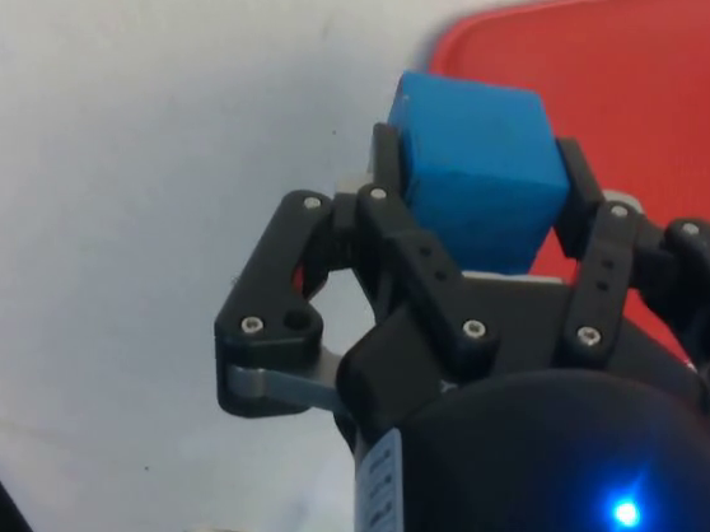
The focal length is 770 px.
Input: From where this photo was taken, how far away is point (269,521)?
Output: 65.5 centimetres
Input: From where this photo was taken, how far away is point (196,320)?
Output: 51.0 centimetres
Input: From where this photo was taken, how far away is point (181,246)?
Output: 47.1 centimetres
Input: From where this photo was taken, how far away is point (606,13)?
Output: 37.4 centimetres
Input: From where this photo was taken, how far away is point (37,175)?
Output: 44.1 centimetres
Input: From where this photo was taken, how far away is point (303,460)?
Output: 60.1 centimetres
